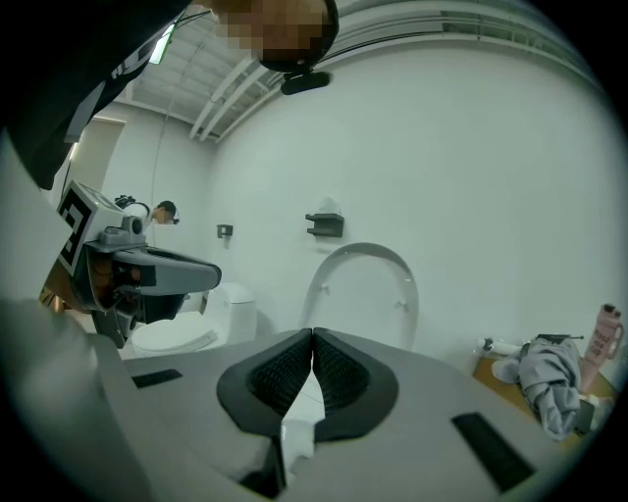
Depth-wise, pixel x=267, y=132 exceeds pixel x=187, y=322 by 0.483 meters.
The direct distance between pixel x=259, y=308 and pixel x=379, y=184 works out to 1.135 meters.
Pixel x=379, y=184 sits 0.614 meters from the camera.
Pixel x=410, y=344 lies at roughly 0.333 meters from the camera.
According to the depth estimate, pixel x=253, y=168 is 1.215 meters from the camera.
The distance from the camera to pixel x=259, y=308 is 1.073 meters.
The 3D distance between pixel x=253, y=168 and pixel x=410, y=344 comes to 1.612 meters.
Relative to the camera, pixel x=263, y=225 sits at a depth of 1.076 meters.
